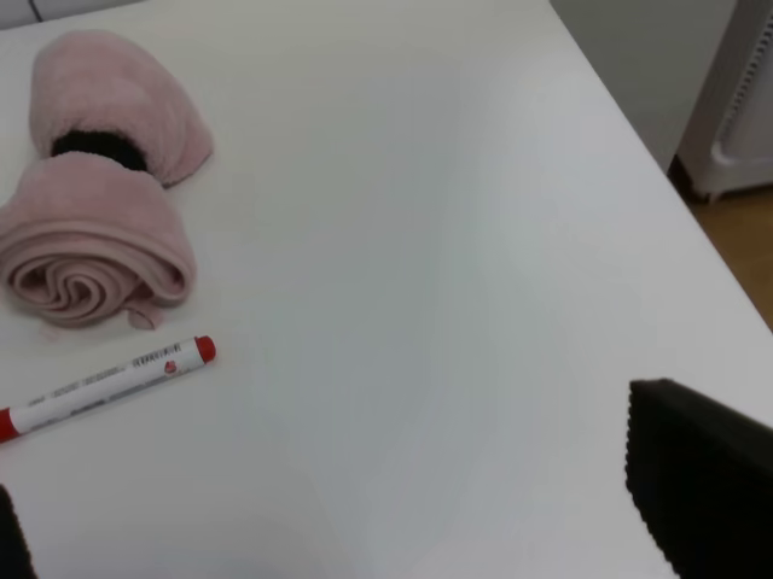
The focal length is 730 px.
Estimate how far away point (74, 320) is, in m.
0.420
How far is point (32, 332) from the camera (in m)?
0.428
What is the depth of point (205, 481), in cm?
36.4
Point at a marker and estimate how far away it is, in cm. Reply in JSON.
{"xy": [153, 368], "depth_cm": 39.2}
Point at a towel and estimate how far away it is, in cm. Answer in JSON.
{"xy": [94, 246], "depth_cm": 37.8}
